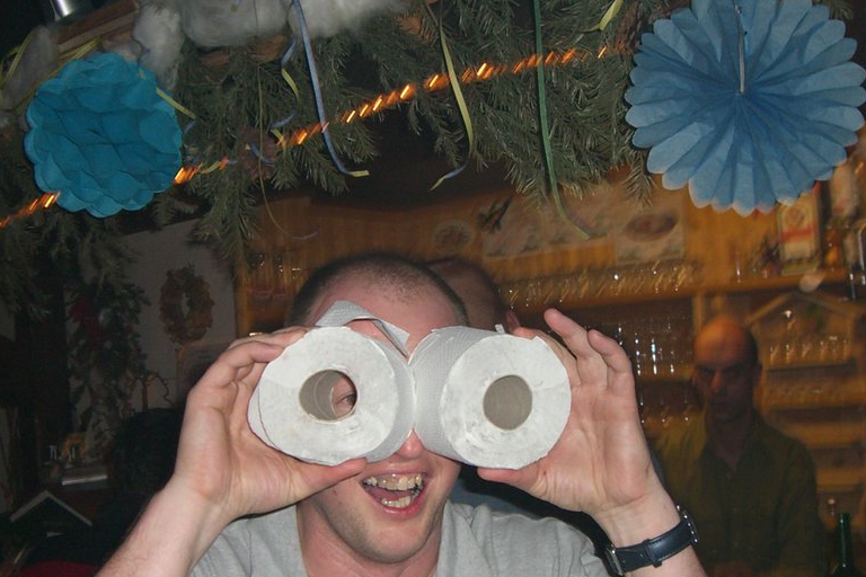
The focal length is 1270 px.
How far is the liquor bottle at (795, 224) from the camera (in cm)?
360.0
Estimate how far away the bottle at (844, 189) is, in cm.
350.0
